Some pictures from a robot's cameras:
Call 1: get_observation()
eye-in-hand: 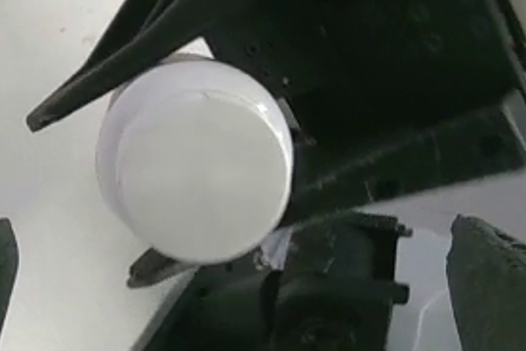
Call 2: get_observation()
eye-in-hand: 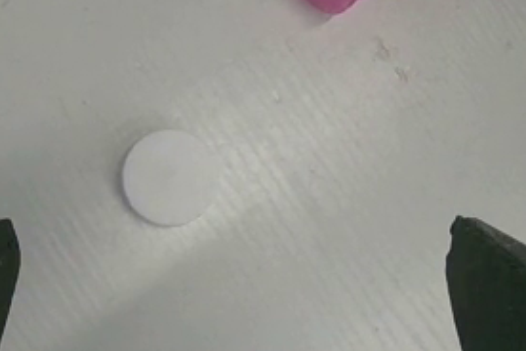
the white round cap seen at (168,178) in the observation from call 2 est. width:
4.1 cm
